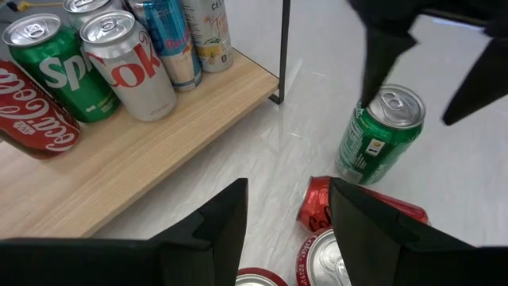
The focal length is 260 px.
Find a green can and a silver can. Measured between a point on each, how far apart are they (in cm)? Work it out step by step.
Green can: at (43, 42), depth ≈ 24.8 cm
Silver can: at (117, 42), depth ≈ 24.4 cm
Gap across the image ≈ 7.4 cm
Depth gap = 24.8 - 24.4 = 0.4 cm
Total distance = √(gap across the image² + depth gap²) = √(7.4² + 0.4²) = 7.4 cm
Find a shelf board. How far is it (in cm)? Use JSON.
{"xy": [66, 193], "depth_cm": 29.2}
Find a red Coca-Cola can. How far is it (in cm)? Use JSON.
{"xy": [40, 128], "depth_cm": 27.6}
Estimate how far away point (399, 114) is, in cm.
24.2
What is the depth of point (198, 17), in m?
0.305
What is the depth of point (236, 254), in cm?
8.2
